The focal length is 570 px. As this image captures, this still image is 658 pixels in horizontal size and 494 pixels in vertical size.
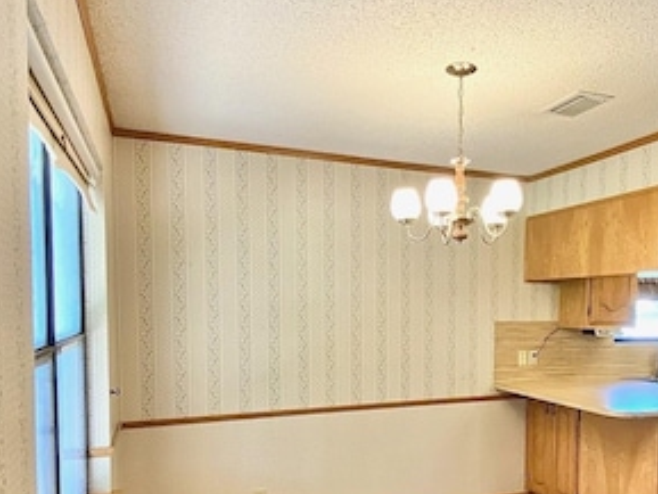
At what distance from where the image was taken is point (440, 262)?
12.7ft

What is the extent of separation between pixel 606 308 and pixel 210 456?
2.63 metres

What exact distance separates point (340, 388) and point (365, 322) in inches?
17.8

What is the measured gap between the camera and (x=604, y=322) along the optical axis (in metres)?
3.49

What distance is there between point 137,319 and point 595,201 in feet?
9.10

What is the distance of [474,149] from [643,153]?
956 mm

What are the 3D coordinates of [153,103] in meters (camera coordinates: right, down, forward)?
(-0.77, -0.63, 2.97)

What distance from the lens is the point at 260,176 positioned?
142 inches

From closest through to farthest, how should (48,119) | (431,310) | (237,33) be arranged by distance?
(48,119) → (237,33) → (431,310)

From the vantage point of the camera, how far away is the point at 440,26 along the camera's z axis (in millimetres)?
2014

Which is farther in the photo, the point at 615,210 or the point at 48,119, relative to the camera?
the point at 615,210

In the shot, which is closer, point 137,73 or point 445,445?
point 137,73

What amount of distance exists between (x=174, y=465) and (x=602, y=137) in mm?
3031

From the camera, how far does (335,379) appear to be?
3.58m

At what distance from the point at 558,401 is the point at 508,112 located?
172 cm

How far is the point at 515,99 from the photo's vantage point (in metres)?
2.60

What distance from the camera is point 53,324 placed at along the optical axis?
6.43 ft

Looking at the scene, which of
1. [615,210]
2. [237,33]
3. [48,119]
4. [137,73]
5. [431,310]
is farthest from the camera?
[431,310]

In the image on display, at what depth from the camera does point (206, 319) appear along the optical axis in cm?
343

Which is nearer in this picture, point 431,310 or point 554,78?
point 554,78

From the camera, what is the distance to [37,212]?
5.79 ft

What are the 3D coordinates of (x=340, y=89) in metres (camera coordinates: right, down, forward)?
(0.08, -0.65, 2.64)

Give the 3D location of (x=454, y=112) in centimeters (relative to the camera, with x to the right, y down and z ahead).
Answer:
(63, -63, 282)
